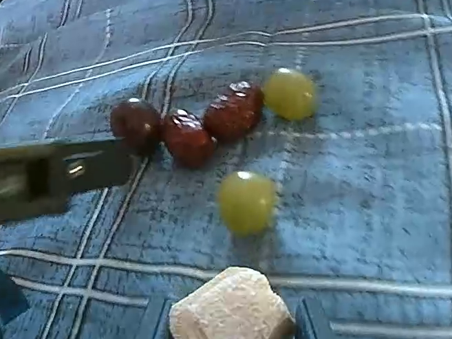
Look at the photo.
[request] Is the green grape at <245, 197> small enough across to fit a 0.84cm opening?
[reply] No.
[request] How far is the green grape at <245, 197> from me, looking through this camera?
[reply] About 15.1cm.
